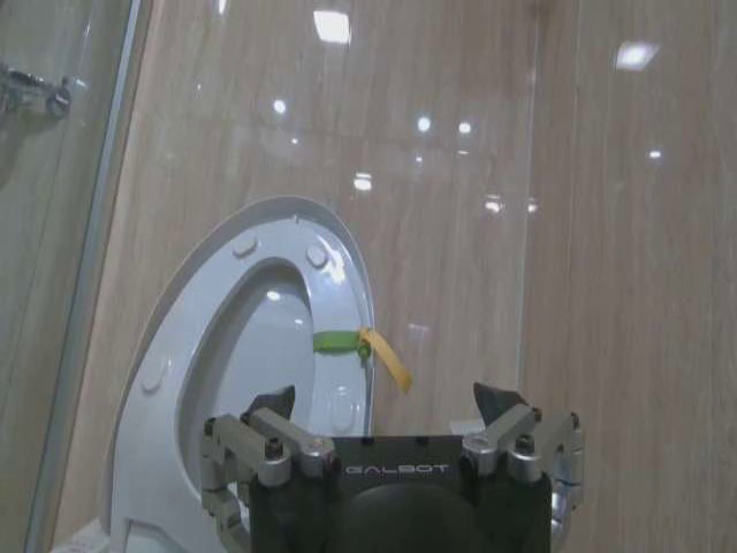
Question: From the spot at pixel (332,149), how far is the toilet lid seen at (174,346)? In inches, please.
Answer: about 19.2 in

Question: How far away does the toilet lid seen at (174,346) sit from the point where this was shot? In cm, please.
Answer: about 56.9 cm

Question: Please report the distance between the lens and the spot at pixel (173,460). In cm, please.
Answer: about 51.1 cm

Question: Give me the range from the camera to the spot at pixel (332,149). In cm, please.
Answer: about 88.1 cm

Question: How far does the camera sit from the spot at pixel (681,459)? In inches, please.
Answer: about 11.6 in

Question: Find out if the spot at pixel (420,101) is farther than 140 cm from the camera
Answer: no

